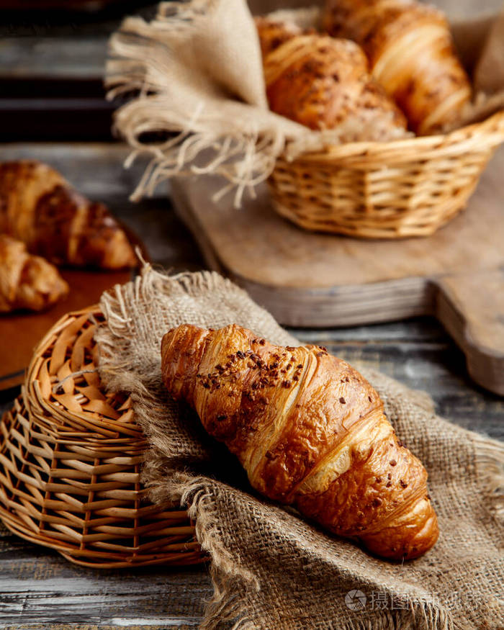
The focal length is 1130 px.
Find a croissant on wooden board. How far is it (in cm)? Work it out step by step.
Position in the image: (306, 434)
Opposite edges: (174, 328), (435, 540)
Apparent size = sqrt((435 - 174)^2 + (540 - 328)^2) = 336 px
True size: about 14.0 cm
Depth = focal length * true size / apparent size = 1130 * 14.0 / 336 = 47.1 cm
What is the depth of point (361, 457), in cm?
46.9
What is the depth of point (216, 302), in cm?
56.5
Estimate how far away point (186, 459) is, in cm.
48.6
